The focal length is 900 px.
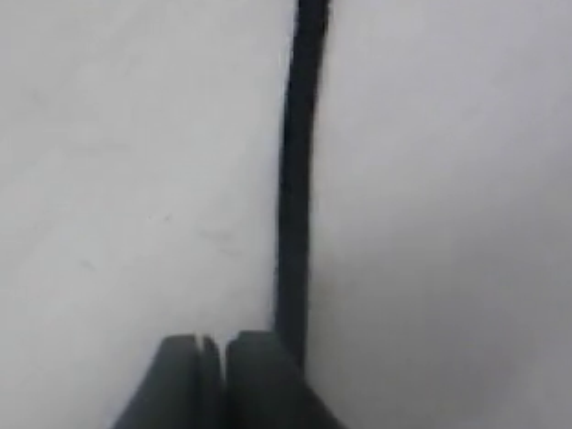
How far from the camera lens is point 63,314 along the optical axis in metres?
0.187

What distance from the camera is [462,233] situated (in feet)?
0.585

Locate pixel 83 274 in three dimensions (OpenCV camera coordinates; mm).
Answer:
(-43, 13, 187)

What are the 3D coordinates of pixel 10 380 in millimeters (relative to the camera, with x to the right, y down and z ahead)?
(-58, 35, 188)

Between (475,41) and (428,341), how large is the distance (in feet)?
0.195

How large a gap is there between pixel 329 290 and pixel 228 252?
22 mm

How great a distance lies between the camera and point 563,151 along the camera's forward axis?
0.580ft

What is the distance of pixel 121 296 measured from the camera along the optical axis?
18.6 cm

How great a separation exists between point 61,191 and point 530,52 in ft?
0.323

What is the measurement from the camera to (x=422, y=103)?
0.591ft

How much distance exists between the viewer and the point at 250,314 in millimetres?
182

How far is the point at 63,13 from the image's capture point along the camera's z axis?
19.0 centimetres

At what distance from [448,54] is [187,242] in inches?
2.52

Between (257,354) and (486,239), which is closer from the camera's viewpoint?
(257,354)

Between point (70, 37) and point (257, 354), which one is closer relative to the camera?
point (257, 354)

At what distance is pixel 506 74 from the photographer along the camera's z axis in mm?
178

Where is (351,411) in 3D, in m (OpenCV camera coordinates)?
(0.013, 0.039, 0.179)

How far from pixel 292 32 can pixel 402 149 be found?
0.033 metres

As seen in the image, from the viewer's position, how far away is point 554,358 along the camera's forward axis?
0.175 metres
